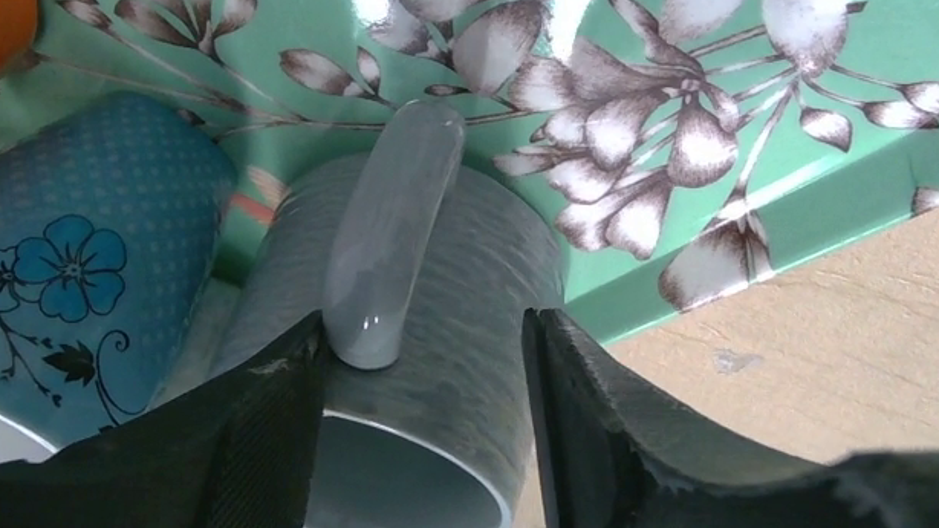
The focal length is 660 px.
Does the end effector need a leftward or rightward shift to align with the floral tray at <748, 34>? Right
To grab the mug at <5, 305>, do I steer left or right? Left
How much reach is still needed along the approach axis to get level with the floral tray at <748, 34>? Roughly 0.055 m
